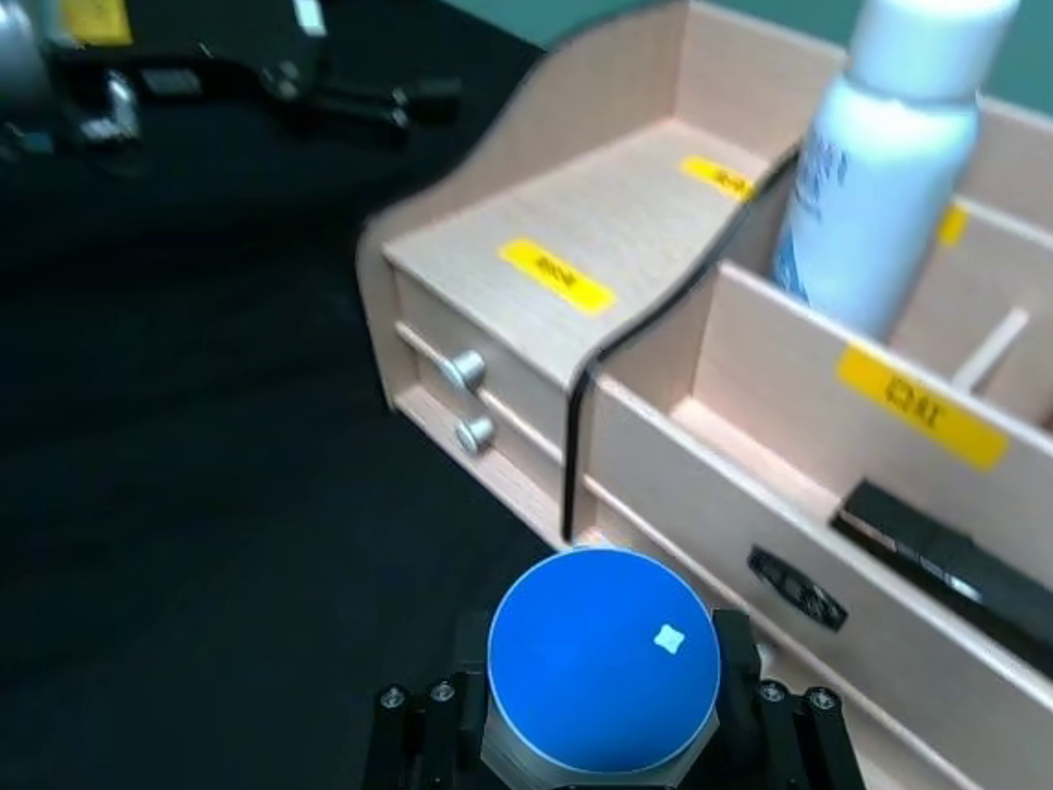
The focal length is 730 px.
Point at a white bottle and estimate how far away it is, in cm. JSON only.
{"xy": [893, 131], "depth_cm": 18.7}
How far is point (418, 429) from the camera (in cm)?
32.2
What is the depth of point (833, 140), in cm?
19.7
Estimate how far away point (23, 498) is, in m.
0.290
